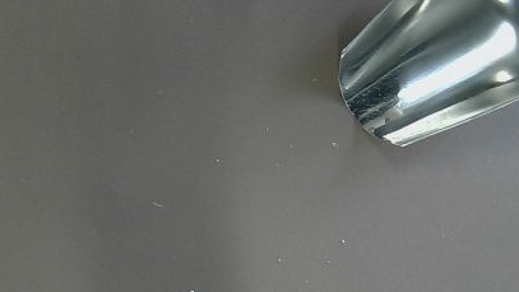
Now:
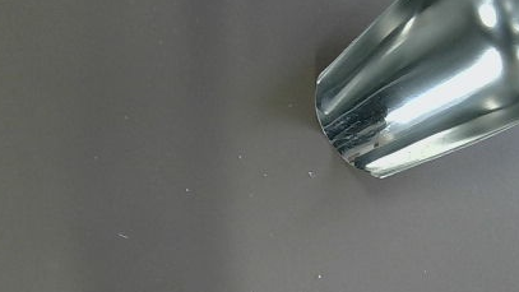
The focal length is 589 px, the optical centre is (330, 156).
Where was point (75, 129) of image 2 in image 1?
[111, 104]
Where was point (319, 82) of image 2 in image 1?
[342, 57]
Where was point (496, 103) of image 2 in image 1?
[510, 75]
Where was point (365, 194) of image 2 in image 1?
[386, 163]
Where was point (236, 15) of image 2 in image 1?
out of view
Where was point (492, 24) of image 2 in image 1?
[506, 0]
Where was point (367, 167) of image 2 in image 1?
[388, 137]
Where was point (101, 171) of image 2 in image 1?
[136, 144]
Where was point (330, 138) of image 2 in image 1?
[353, 110]
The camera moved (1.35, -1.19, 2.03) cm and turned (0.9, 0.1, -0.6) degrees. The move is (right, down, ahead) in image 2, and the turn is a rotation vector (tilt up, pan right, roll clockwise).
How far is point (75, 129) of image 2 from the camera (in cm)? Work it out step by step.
Same point in image 1: (111, 104)
Lens distortion: small
Corrected for the turn = (111, 104) rotated by (-0.9, -0.1, 0.6) degrees = (111, 111)
Disparity in x = 111 − 75 = 36 px
Pixels from centre = 111 − 330 = -219 px
Depth = (focal length × move right − pixels from centre × move ahead) / disparity = (589 × 1.35 − (-219) × 2.03) / 36 = (795.15 − (-444.57)) / 36 = 1239.72 / 36 = 34.4 cm
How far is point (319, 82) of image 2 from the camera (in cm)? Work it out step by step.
Same point in image 1: (342, 57)
Lens distortion: small
Corrected for the turn = (342, 57) rotated by (-0.9, -0.1, 0.6) degrees = (342, 67)
Disparity in x = 342 − 319 = 23 px
Pixels from centre = 342 − 330 = 12 px
Depth = (focal length × move right − pixels from centre × move ahead) / disparity = (589 × 1.35 − 12 × 2.03) / 23 = (795.15 − 24.36) / 23 = 770.79 / 23 = 33.5 cm
